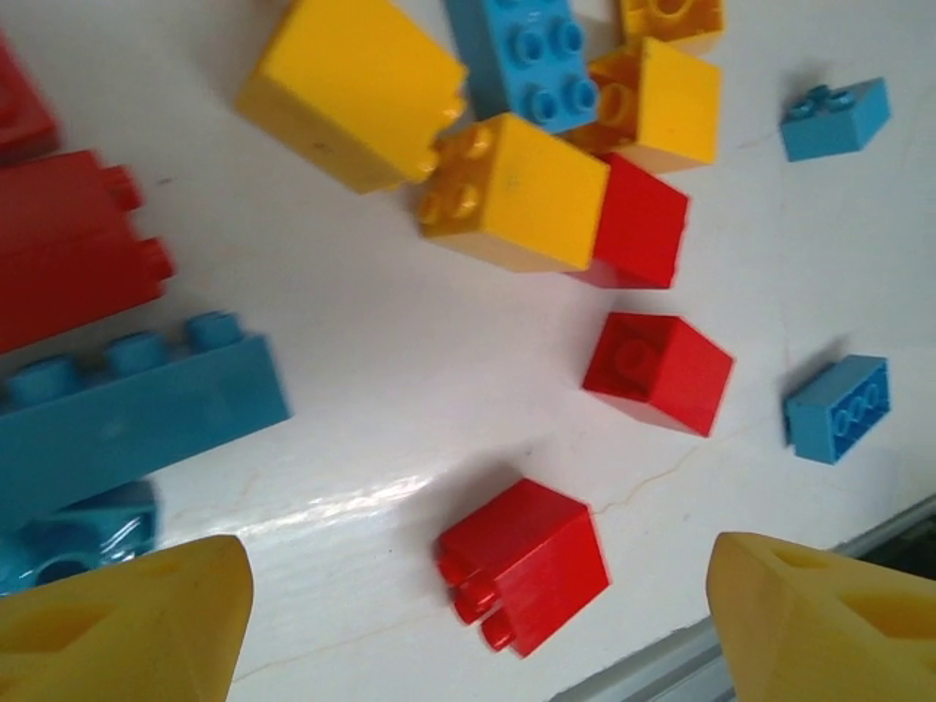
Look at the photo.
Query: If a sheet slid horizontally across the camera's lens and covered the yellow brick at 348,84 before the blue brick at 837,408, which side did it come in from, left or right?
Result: left
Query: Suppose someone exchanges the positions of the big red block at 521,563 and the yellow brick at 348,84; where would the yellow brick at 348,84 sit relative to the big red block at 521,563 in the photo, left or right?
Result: right
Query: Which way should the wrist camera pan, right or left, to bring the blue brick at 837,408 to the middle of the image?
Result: right
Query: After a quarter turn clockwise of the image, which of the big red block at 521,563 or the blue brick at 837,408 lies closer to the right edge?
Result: the blue brick
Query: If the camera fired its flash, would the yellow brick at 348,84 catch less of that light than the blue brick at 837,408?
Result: no
